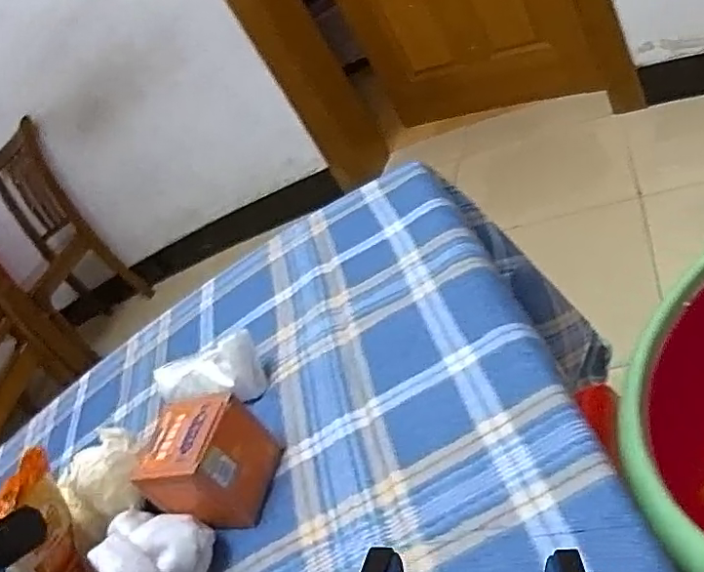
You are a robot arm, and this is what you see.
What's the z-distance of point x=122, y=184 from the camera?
Depth: 2.18 m.
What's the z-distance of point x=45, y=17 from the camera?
Depth: 1.78 m.
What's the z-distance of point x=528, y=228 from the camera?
Depth: 1.34 m.
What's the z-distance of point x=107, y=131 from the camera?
Depth: 2.04 m.
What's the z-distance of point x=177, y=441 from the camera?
Depth: 0.25 m.
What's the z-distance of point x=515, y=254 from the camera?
Depth: 0.52 m.
